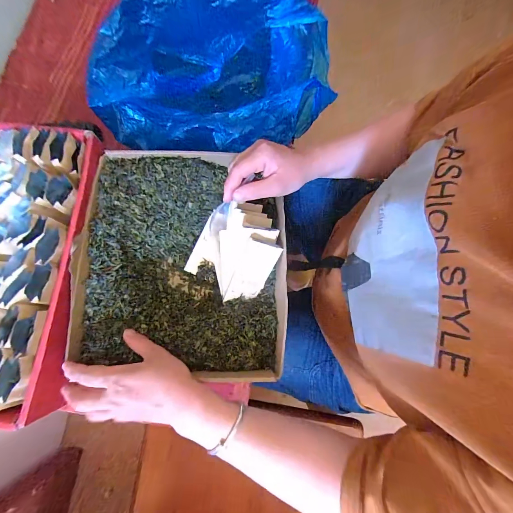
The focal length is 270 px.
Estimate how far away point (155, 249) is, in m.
0.364
